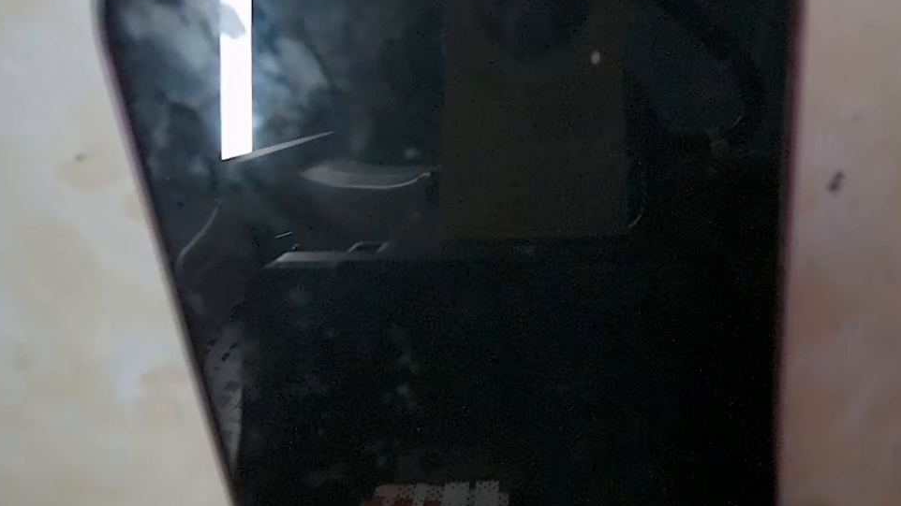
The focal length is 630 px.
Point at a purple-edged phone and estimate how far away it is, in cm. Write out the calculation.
Location: (370, 217)
Edges: (184, 331), (779, 324)
Size in the image = √((779 - 184)² + (331 - 324)²) = 595 px
True size ≈ 7.1 cm
Distance from the camera = focal length · true size / size in the image = 630 · 7.1 / 595 = 7.5 cm
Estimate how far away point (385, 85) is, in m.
0.066
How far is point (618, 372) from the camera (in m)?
0.078
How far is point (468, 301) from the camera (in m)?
0.074
